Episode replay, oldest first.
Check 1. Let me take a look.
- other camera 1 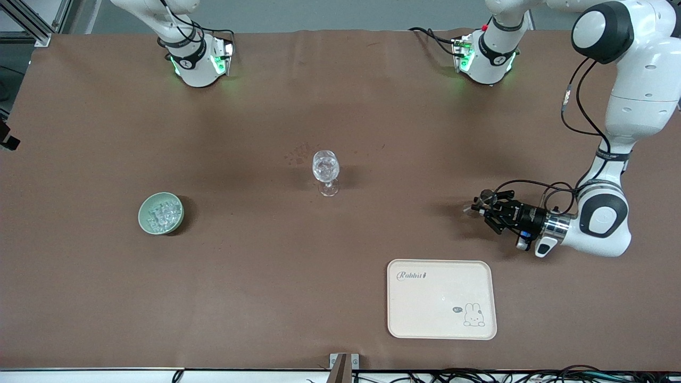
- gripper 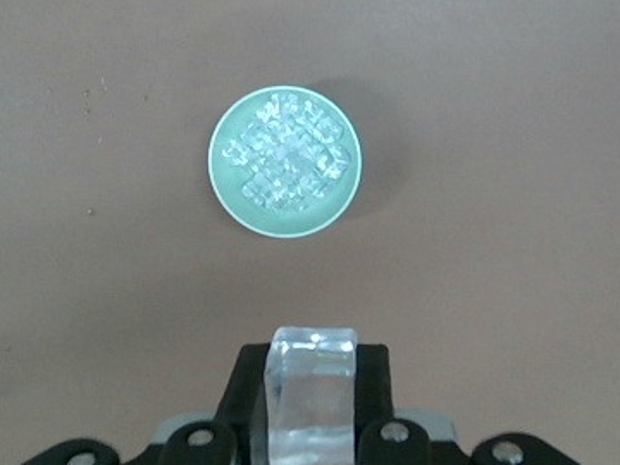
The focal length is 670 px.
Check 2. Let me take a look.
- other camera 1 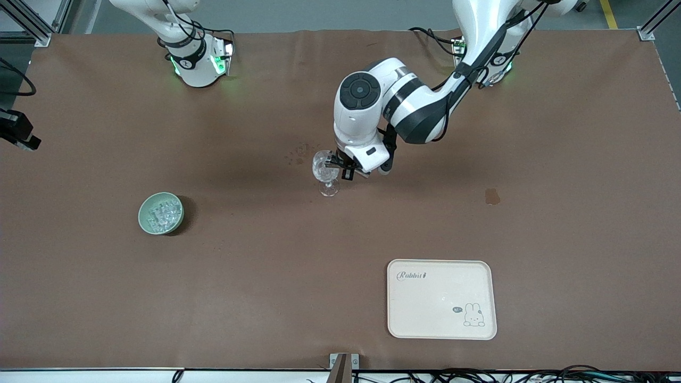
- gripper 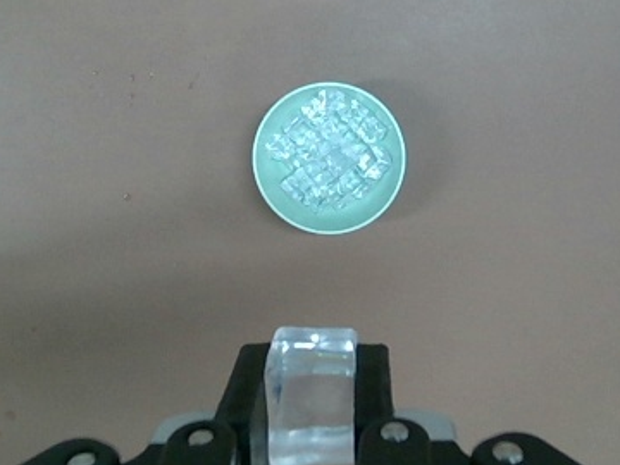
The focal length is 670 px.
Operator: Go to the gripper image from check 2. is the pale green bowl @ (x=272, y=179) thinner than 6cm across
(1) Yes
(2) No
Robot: 2
